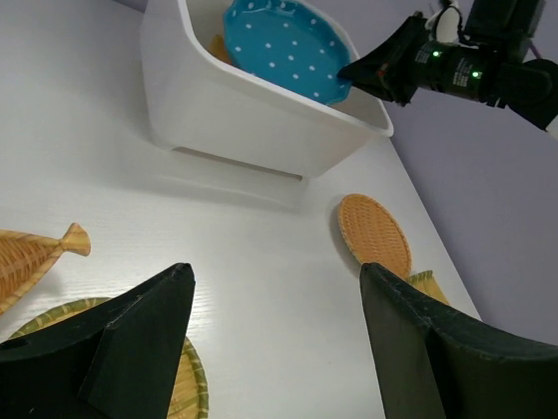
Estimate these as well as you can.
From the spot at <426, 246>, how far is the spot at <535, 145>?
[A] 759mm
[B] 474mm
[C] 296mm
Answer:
[C]
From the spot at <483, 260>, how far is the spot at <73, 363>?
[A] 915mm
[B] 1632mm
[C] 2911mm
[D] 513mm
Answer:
[A]
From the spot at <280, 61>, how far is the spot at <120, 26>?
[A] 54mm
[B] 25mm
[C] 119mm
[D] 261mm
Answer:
[D]
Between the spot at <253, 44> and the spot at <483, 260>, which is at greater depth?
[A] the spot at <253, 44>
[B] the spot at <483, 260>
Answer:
[B]
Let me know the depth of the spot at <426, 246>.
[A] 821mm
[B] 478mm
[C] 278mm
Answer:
[A]
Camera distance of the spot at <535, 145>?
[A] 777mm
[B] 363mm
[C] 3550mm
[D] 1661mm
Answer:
[A]
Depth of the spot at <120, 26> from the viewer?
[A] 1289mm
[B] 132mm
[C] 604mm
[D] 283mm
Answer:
[C]
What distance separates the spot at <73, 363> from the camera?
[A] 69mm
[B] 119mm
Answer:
[A]
